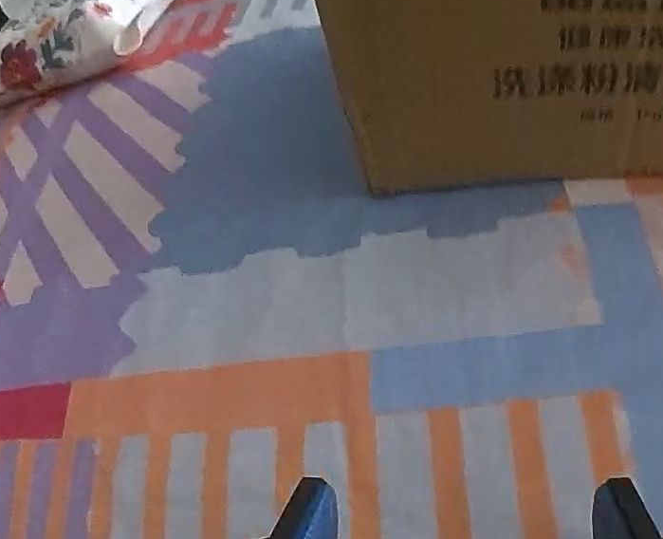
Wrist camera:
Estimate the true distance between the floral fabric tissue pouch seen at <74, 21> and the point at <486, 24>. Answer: 32 centimeters
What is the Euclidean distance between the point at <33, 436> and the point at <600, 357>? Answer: 22 centimeters
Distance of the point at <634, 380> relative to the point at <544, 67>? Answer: 11 centimeters
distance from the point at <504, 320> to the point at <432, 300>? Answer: 3 centimeters
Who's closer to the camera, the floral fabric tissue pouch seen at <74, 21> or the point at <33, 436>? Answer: the point at <33, 436>
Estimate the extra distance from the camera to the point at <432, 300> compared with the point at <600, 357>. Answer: 3 centimeters
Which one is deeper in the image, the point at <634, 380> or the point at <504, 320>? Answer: the point at <504, 320>
